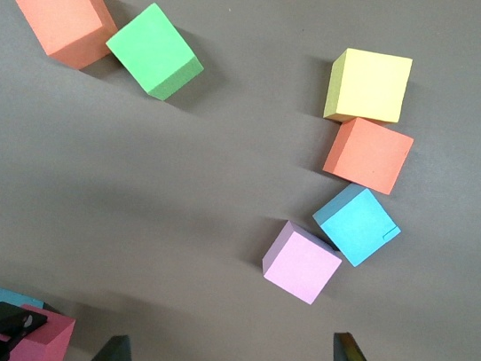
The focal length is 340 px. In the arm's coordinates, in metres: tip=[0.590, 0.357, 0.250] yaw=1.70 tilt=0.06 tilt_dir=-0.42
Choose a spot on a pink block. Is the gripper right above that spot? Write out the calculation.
Pink block: pixel (37, 357)
Going straight down, the gripper lands at: (251, 228)
Gap right in the picture ~ -0.218 m
Gap up in the picture ~ -0.115 m
Picture right, in the arm's axes = (cos(yaw), sin(yaw)) = (cos(1.70), sin(1.70)) = (-0.129, 0.992)
Picture up, in the arm's axes = (-sin(yaw), cos(yaw)) = (-0.992, -0.129)
Move = gap right * picture right + gap up * picture up = -0.218 * (-0.129, 0.992) + (-0.115) * (-0.992, -0.129) = (0.142, -0.201) m
New position = tip + move = (0.590, 0.357) + (0.142, -0.201) = (0.732, 0.156) m
Length of the move = sqrt(0.142**2 + (-0.201)**2) = 0.246 m
Lined up (within 0.02 m)? 0.246 >= 0.02, so no
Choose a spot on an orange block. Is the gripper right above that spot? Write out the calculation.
Orange block: pixel (369, 153)
Going straight down, the gripper lands at: (251, 228)
Gap right in the picture ~ 0.119 m
Gap up in the picture ~ 0.088 m
Picture right, in the arm's axes = (cos(yaw), sin(yaw)) = (cos(1.70), sin(1.70)) = (-0.129, 0.992)
Picture up, in the arm's axes = (-sin(yaw), cos(yaw)) = (-0.992, -0.129)
Move = gap right * picture right + gap up * picture up = 0.119 * (-0.129, 0.992) + 0.088 * (-0.992, -0.129) = (-0.103, 0.107) m
New position = tip + move = (0.590, 0.357) + (-0.103, 0.107) = (0.487, 0.464) m
Length of the move = sqrt((-0.103)**2 + 0.107**2) = 0.149 m
Lined up (within 0.02 m)? 0.149 >= 0.02, so no
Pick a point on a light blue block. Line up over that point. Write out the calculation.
Light blue block: pixel (353, 219)
Going straight down, the gripper lands at: (251, 228)
Gap right in the picture ~ 0.107 m
Gap up in the picture ~ 0.021 m
Picture right, in the arm's axes = (cos(yaw), sin(yaw)) = (cos(1.70), sin(1.70)) = (-0.129, 0.992)
Picture up, in the arm's axes = (-sin(yaw), cos(yaw)) = (-0.992, -0.129)
Move = gap right * picture right + gap up * picture up = 0.107 * (-0.129, 0.992) + 0.021 * (-0.992, -0.129) = (-0.035, 0.103) m
New position = tip + move = (0.590, 0.357) + (-0.035, 0.103) = (0.555, 0.460) m
Length of the move = sqrt((-0.035)**2 + 0.103**2) = 0.109 m
Lined up before the move (within 0.02 m)? 0.109 >= 0.02, so no
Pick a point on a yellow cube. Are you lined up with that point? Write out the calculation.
Yellow cube: pixel (369, 80)
Going straight down, the gripper lands at: (251, 228)
Gap right in the picture ~ 0.115 m
Gap up in the picture ~ 0.156 m
Picture right, in the arm's axes = (cos(yaw), sin(yaw)) = (cos(1.70), sin(1.70)) = (-0.129, 0.992)
Picture up, in the arm's axes = (-sin(yaw), cos(yaw)) = (-0.992, -0.129)
Move = gap right * picture right + gap up * picture up = 0.115 * (-0.129, 0.992) + 0.156 * (-0.992, -0.129) = (-0.170, 0.094) m
New position = tip + move = (0.590, 0.357) + (-0.170, 0.094) = (0.420, 0.451) m
Length of the move = sqrt((-0.170)**2 + 0.094**2) = 0.194 m
Lined up (within 0.02 m)? 0.194 >= 0.02, so no
